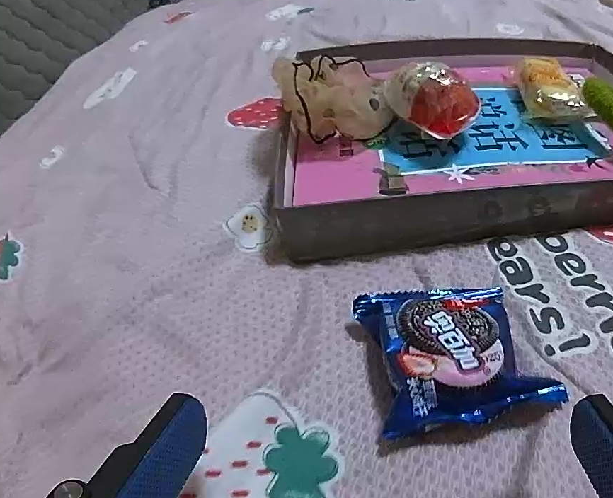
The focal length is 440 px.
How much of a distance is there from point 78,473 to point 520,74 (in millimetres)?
400

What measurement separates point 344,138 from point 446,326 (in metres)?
0.189

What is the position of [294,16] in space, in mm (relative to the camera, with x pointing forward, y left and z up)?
(548, 30, 321)

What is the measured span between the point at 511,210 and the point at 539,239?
25mm

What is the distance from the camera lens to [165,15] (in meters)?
0.721

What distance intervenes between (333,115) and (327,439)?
0.669ft

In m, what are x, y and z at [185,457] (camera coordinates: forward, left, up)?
(0.103, 0.034, -0.053)

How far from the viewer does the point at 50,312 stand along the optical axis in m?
0.226

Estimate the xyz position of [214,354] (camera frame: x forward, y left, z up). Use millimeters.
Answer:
(192, 43, -47)

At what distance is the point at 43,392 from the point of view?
0.189m

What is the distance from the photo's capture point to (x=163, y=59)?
515mm

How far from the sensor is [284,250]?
0.793 ft

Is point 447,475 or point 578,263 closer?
point 447,475

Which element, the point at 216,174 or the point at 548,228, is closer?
the point at 548,228

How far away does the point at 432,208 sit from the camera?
0.217m

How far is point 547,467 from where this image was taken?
0.127 meters

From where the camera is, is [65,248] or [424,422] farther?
[65,248]

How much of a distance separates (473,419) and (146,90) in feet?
1.505

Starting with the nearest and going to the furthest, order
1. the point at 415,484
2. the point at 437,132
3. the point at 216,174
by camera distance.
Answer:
1. the point at 415,484
2. the point at 437,132
3. the point at 216,174

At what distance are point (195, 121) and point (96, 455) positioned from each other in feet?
0.948

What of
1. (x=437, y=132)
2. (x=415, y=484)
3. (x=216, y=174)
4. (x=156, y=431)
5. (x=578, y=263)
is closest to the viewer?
(x=156, y=431)

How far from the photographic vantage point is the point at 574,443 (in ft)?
0.310

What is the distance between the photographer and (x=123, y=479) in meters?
0.075
